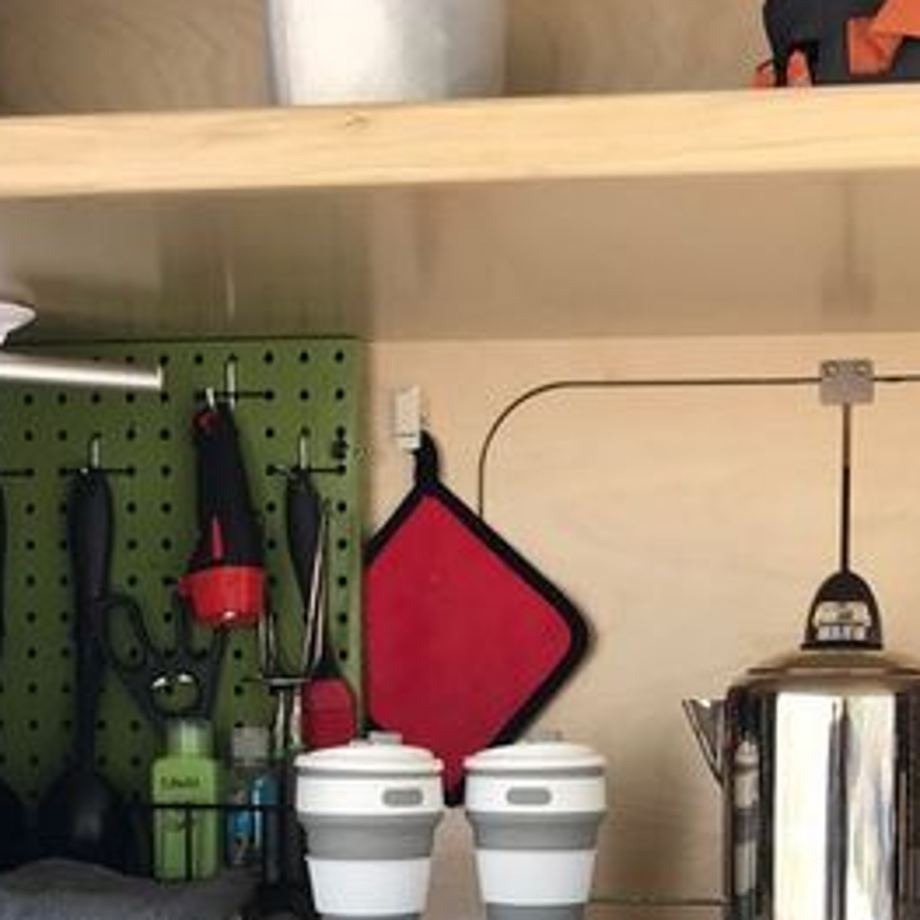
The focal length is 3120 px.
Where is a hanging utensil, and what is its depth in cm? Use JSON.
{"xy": [85, 781], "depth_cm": 199.1}
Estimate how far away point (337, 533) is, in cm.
200.3
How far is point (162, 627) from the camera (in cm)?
203.4
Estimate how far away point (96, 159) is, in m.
1.592
